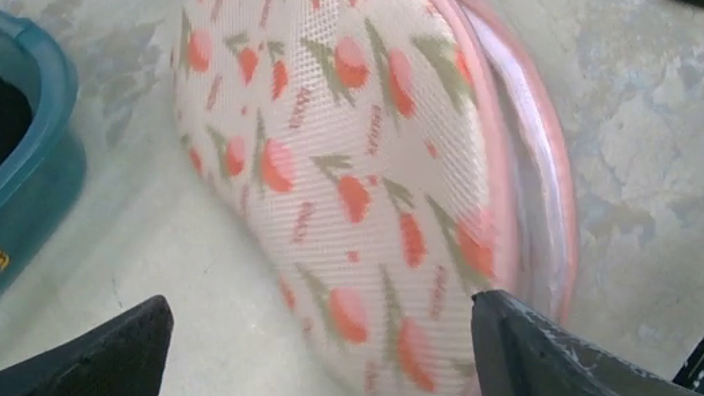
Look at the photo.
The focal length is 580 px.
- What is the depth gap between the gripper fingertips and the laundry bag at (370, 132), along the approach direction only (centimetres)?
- Roughly 10.8 cm.
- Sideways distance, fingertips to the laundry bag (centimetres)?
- Right by 1.2 cm.
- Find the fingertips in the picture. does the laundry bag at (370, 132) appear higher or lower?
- Higher.
